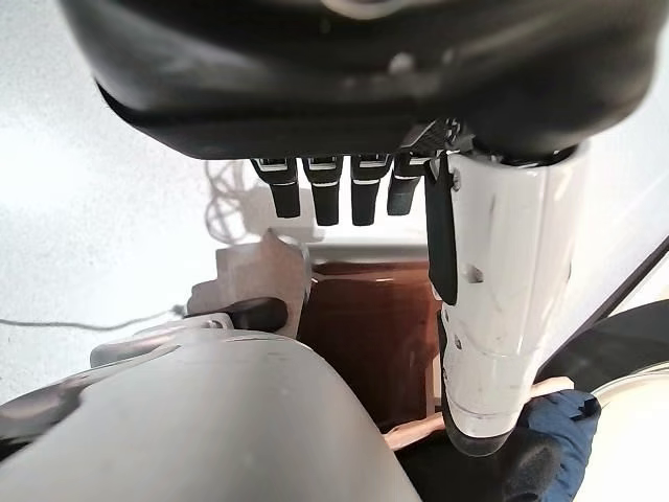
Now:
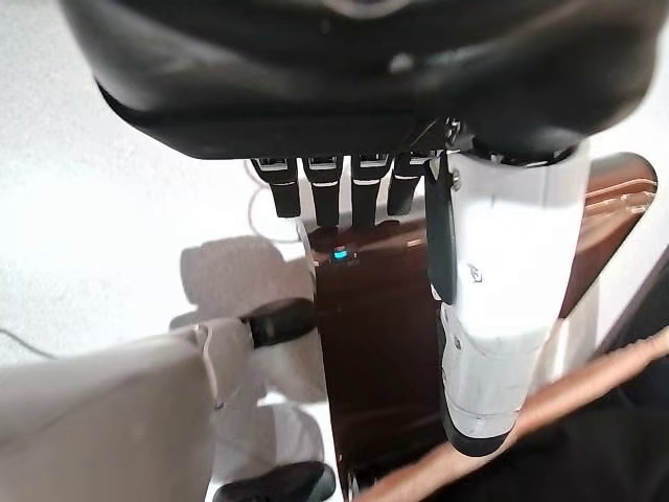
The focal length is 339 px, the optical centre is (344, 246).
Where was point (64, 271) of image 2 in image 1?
[56, 230]
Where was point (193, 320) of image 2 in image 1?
hidden
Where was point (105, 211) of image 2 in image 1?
[109, 183]
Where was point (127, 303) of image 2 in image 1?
[110, 272]
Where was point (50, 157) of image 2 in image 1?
[67, 121]
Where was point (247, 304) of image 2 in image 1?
[224, 295]
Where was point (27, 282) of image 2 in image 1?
[16, 234]
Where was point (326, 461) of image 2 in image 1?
hidden
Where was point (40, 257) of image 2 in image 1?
[35, 212]
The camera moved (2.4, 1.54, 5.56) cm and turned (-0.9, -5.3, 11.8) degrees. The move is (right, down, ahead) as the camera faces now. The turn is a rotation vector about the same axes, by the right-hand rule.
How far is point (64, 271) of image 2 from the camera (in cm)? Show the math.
Match in image 1: (56, 230)
Lens distortion: small
Corrected for the turn = (56, 230) rotated by (0.9, 5.3, -11.8) degrees = (108, 278)
Shift in x = 108 - 64 = 44 px
Pixels from centre = 108 - 344 = -236 px
Depth = (focal length * move right - pixels from centre * move ahead) / shift = (339 * 2.4 - (-236) * 5.56) / 44 = (813.6 - (-1312.16)) / 44 = 2125.76 / 44 = 48.3 cm
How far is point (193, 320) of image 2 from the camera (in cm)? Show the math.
Match in image 1: hidden, so can't triangulate
Depth by eye ~ 50.7 cm
